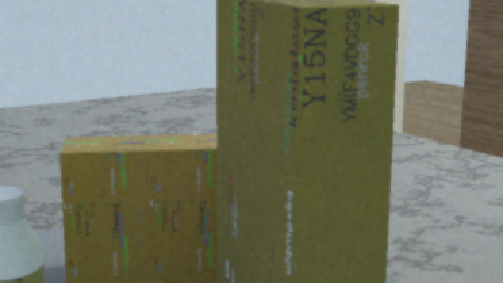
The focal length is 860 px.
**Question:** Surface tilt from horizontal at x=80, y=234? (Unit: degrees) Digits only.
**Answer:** 90

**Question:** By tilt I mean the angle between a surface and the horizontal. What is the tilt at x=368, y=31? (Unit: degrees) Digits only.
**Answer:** 90

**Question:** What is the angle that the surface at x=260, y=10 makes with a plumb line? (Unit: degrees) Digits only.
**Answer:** 1

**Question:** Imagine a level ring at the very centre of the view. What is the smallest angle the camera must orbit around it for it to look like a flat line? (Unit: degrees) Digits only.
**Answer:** 12

